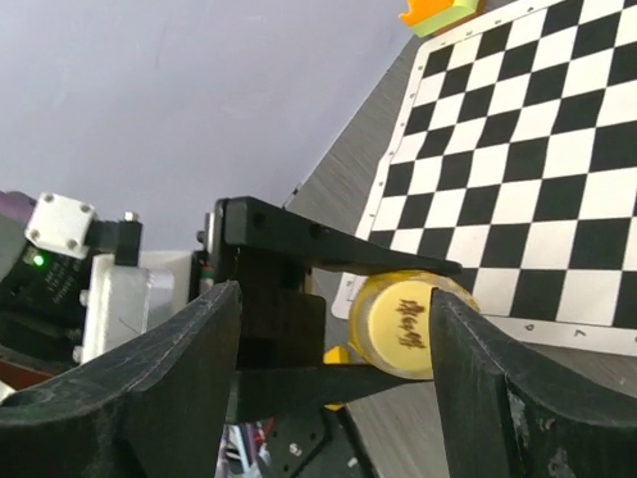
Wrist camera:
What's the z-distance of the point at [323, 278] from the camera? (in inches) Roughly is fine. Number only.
23

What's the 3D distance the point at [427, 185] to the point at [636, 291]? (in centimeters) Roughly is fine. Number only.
23

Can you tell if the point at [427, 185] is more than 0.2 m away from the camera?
Yes

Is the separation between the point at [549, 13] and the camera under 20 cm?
No

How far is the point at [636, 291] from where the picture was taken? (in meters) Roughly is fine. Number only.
0.32

